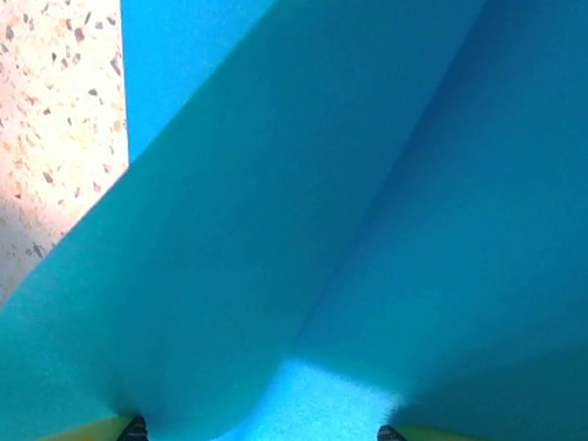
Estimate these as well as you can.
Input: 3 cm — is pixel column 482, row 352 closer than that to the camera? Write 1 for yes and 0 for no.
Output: 0
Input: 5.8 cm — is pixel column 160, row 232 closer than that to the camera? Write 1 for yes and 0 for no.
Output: 0
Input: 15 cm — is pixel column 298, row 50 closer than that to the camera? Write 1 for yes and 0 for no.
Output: 1
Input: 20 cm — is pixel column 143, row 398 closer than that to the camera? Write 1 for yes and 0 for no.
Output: 1
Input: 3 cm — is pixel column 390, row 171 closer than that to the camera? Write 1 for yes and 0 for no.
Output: 0
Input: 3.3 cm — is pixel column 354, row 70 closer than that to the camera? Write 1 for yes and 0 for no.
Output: 0
